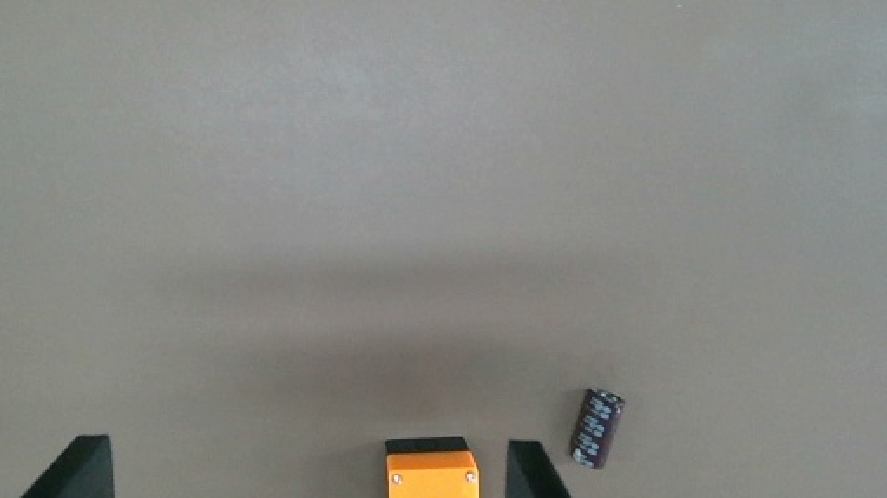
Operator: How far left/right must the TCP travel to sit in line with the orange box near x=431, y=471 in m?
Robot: It's 0.071 m right.
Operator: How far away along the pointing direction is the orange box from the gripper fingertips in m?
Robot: Roughly 0.352 m.
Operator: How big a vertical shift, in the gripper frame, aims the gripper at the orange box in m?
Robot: About 0.189 m down.
